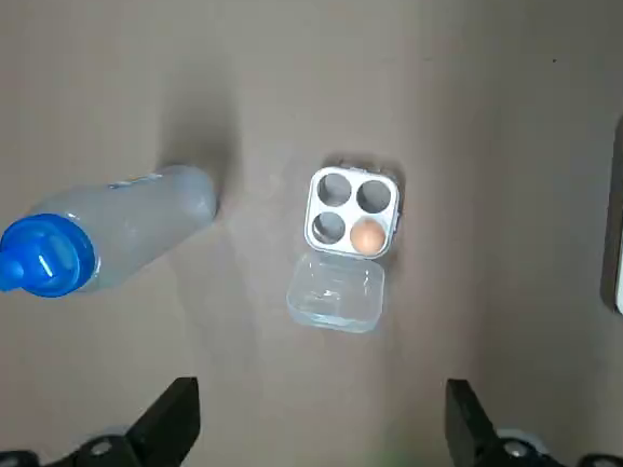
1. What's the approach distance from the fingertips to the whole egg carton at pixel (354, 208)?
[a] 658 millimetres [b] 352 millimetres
b
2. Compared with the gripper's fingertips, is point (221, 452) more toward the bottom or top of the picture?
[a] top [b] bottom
b
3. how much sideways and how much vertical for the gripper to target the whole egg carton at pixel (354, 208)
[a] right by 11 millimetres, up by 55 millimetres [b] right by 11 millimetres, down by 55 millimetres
a
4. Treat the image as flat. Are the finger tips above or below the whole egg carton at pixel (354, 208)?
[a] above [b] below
b
